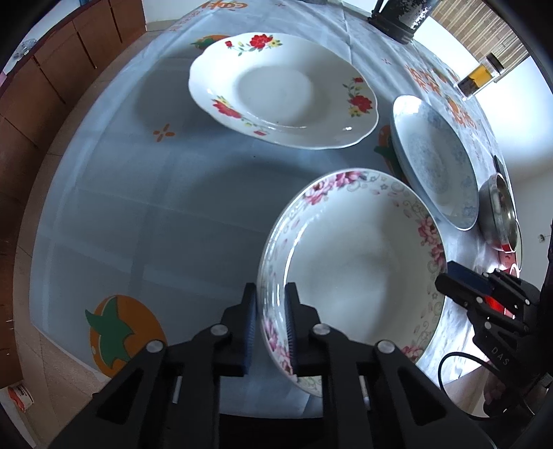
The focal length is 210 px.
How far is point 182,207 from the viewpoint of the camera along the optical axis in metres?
0.14

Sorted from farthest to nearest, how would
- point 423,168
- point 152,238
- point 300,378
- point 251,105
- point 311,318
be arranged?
point 423,168 → point 251,105 → point 152,238 → point 300,378 → point 311,318

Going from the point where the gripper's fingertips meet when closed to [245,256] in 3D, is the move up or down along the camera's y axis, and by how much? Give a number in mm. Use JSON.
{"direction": "up", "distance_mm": 20}

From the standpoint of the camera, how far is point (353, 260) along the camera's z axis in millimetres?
155

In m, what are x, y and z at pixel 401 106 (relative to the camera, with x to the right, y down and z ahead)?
(0.152, -0.150, 0.176)

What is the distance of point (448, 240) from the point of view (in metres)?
0.19

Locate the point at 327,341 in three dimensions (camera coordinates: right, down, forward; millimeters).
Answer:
(21, 39, 68)

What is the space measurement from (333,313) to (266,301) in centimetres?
6.4

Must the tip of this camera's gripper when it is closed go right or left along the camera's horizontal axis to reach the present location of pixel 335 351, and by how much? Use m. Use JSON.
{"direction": "right", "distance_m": 0.023}

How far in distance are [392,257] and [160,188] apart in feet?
0.65

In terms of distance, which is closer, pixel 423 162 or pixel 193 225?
pixel 193 225

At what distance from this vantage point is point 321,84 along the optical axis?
0.592 feet

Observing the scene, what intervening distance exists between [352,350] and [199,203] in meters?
0.13

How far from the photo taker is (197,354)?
0.200 feet

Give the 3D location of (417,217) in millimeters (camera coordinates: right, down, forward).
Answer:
(129, -16, 152)

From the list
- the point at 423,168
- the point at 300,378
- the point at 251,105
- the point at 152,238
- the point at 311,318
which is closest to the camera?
the point at 311,318

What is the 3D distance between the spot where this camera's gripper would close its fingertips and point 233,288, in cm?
2.8

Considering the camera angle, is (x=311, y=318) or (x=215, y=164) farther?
(x=215, y=164)

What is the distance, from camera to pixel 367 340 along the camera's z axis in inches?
5.75

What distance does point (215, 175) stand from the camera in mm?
151

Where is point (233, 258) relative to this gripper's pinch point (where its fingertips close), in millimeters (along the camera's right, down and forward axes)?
(-26, -19, 13)

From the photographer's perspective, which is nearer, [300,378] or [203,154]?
[300,378]

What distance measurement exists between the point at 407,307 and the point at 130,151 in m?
0.28

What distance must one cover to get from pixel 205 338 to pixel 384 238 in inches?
6.19

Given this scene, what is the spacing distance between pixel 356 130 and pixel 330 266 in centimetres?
11.5

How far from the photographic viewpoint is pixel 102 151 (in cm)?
13.6

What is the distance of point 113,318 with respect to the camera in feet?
0.39
